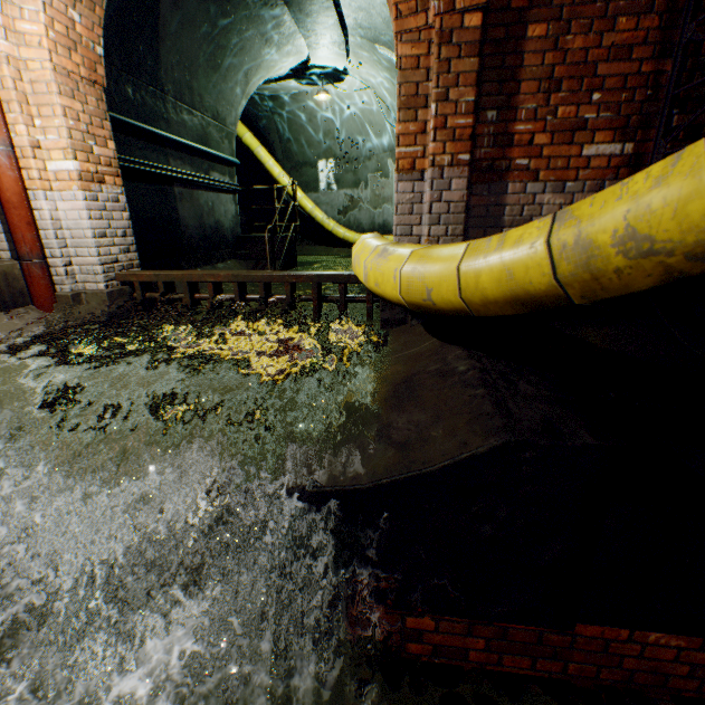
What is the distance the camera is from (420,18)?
2.80m

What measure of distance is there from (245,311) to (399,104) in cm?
260

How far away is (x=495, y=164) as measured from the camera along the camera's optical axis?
3.06m

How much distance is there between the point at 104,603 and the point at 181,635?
0.82 meters

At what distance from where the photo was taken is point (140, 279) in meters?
4.12

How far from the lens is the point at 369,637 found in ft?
6.41

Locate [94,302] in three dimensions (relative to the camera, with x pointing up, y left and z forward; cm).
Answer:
(55, 284, 394)

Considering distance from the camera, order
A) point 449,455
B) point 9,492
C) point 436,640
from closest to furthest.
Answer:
point 449,455
point 436,640
point 9,492

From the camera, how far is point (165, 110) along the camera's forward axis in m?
5.84

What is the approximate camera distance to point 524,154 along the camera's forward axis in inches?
118

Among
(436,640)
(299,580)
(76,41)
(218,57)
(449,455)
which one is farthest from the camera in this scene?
(218,57)

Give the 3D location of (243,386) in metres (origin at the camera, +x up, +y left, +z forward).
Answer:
(-0.28, 0.92, 3.00)

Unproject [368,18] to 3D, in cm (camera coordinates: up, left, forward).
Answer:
(594, -28, 635)

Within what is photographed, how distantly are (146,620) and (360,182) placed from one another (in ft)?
40.2

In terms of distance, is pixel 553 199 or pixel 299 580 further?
pixel 553 199

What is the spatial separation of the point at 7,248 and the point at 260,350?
9.94ft

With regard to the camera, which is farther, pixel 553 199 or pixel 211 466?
pixel 553 199

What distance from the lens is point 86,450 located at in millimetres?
2465

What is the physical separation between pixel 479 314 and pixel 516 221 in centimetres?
186

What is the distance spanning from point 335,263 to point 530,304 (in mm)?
10475

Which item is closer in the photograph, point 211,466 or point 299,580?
point 299,580

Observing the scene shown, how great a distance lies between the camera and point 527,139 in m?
2.97

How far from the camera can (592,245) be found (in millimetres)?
1262
